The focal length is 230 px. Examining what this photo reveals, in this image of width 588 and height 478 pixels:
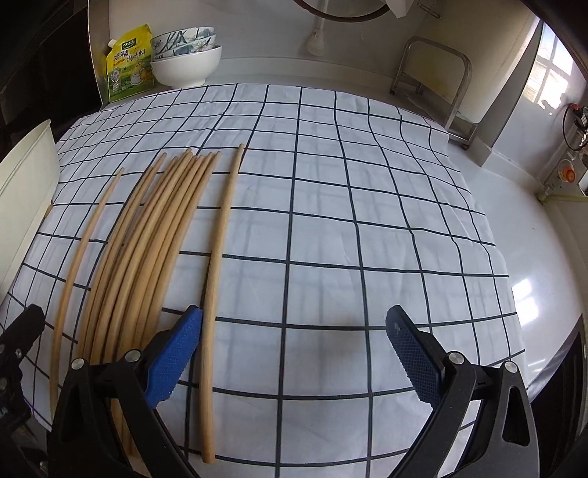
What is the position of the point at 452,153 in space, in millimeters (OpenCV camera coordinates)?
(250, -155, 272)

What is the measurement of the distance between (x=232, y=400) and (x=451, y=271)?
174mm

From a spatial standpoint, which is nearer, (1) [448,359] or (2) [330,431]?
(1) [448,359]

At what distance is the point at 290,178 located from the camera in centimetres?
17.9

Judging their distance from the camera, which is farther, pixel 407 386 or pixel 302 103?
pixel 302 103

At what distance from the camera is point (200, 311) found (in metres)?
0.104

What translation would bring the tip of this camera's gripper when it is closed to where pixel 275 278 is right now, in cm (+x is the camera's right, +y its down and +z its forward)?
(-1.3, -2.0, 0.2)

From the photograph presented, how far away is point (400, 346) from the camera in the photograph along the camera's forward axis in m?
0.090

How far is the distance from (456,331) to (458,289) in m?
0.035

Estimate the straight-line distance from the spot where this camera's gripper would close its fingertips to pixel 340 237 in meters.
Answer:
0.060

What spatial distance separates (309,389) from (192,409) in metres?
0.063

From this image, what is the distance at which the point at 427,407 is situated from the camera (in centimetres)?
9.3

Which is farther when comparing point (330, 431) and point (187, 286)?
point (187, 286)

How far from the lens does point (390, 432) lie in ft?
0.281

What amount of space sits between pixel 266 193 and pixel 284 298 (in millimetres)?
83

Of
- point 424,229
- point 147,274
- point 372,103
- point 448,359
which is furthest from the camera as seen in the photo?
point 372,103

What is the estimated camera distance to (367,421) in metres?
0.090

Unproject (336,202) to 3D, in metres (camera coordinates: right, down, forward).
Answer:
(0.032, -0.038, 0.171)

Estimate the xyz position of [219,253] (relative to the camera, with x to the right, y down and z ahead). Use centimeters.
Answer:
(-4.7, 0.2, 13.3)

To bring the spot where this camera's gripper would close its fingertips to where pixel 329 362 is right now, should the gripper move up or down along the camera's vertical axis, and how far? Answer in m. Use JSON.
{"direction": "down", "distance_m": 0.022}

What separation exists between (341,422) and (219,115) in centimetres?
31.7

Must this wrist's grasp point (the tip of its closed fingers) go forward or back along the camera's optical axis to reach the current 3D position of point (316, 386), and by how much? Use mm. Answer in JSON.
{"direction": "back", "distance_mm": 29}

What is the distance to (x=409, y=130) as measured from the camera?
0.255 metres

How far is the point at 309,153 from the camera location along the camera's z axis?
203 millimetres

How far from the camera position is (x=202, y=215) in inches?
5.90

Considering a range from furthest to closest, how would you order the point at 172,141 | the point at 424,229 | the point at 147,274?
1. the point at 172,141
2. the point at 424,229
3. the point at 147,274

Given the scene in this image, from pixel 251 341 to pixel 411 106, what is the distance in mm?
487
